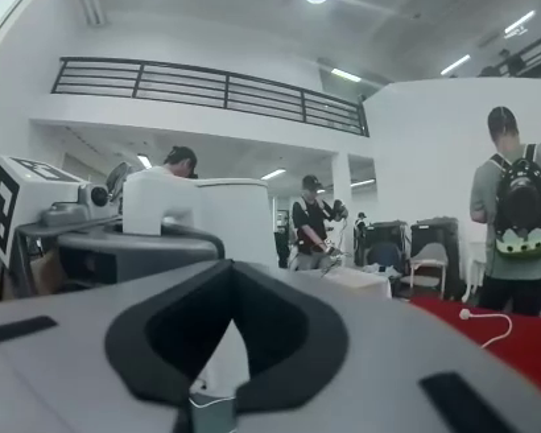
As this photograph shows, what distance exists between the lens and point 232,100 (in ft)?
8.922

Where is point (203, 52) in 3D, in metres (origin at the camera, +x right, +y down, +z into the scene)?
(-1.080, -2.721, 2.477)

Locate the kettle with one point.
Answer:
(199, 211)

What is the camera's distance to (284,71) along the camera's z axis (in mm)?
3016

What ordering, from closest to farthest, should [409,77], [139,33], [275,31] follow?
[139,33]
[275,31]
[409,77]

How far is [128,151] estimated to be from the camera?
10.514 feet

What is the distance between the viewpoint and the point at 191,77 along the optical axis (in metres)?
2.446

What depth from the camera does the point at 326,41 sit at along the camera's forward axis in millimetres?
3025

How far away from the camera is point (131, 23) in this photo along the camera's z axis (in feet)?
6.309

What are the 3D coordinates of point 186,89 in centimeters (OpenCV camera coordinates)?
(-126.9, -191.1, 244.6)

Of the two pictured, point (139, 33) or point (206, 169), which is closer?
point (139, 33)

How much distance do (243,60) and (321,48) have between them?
1.790m

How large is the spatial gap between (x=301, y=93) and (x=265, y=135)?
1204 millimetres

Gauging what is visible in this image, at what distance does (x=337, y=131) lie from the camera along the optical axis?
3.257 m

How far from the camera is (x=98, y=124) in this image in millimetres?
1980

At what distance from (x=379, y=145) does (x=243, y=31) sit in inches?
133.15

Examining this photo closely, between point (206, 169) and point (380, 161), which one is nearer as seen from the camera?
point (380, 161)

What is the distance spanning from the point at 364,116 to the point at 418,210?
205.9cm
